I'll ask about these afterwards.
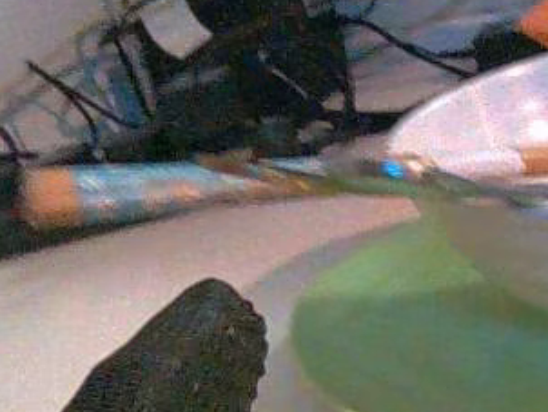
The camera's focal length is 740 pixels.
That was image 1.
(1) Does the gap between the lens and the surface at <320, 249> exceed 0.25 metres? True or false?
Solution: true
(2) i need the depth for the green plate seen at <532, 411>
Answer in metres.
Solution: 0.175 metres
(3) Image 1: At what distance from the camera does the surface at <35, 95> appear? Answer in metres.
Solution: 0.666 metres
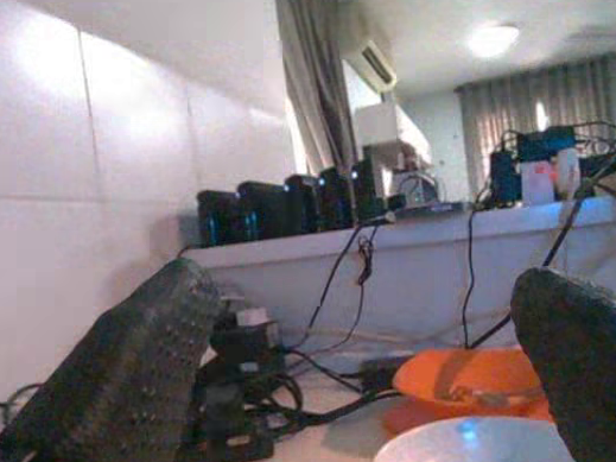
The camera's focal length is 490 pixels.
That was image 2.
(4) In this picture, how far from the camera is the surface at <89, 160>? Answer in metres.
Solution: 0.738 metres
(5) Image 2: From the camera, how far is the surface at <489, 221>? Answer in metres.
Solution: 0.637 metres
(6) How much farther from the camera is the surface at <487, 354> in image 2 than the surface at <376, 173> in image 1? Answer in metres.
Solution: 0.421 metres
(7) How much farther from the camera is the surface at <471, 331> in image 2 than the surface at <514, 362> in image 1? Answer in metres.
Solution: 0.454 metres
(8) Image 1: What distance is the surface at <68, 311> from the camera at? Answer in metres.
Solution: 0.377 metres
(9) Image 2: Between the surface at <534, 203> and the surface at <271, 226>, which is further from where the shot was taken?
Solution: the surface at <271, 226>
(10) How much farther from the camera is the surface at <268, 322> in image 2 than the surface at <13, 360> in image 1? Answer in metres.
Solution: 0.387 metres
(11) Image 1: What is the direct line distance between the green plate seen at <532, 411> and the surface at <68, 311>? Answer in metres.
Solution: 0.261 metres
